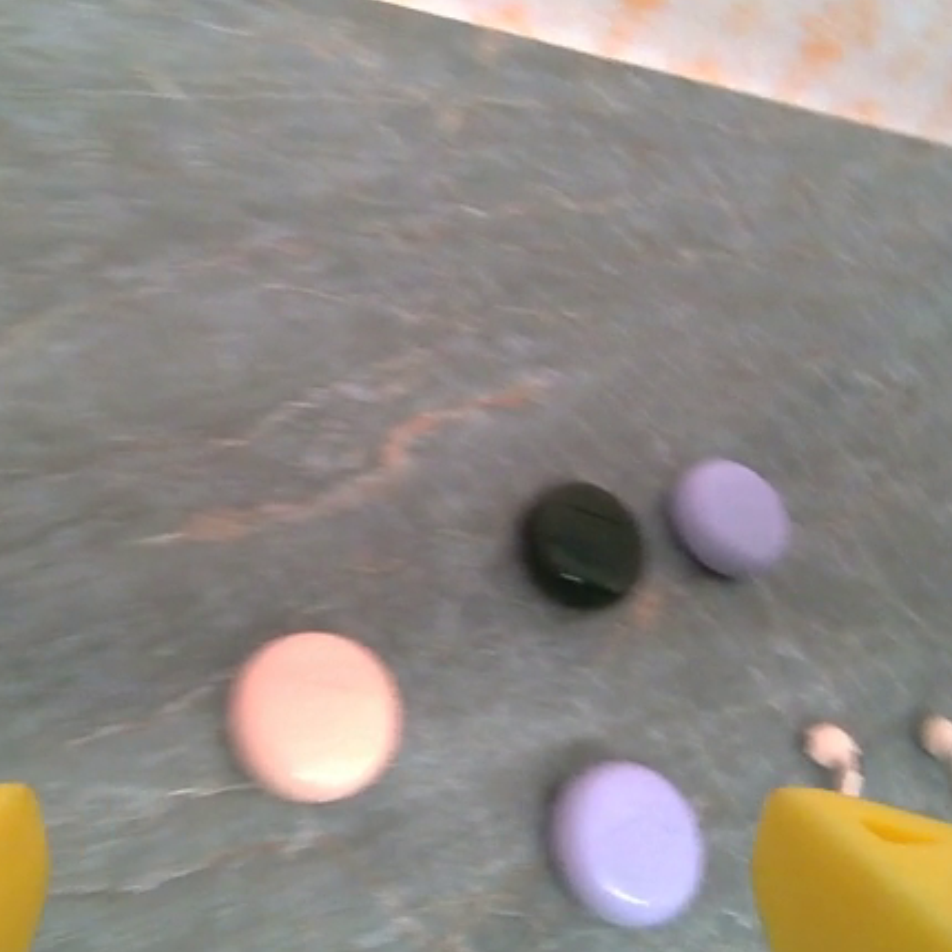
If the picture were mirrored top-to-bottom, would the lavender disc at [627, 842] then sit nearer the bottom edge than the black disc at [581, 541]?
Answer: No.
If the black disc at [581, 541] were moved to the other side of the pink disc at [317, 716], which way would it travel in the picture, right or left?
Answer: Left.
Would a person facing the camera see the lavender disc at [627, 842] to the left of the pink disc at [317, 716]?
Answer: Yes.
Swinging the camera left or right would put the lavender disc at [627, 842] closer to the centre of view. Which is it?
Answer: Right.
